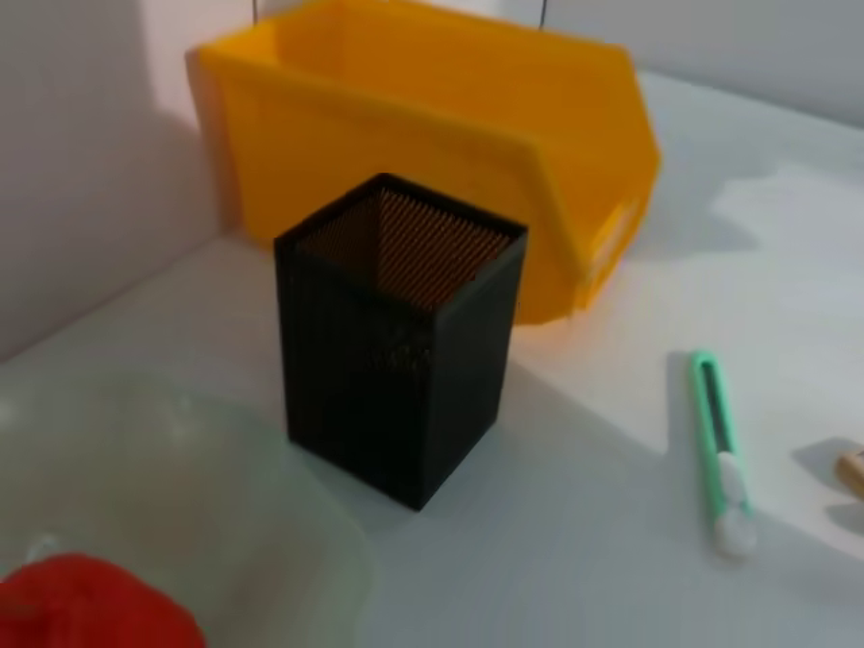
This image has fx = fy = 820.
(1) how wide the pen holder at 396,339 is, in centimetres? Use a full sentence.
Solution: The pen holder at 396,339 measures 10.1 cm across.
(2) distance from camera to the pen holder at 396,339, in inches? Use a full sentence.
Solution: Seen from the camera, the pen holder at 396,339 lies at a depth of 11.6 in.
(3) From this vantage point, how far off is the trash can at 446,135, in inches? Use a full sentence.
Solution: The range from the camera to the trash can at 446,135 is 15.0 in.
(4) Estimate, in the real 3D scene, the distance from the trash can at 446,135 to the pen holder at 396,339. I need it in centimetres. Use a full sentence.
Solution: The trash can at 446,135 and the pen holder at 396,339 sit about 12.8 cm from each other.
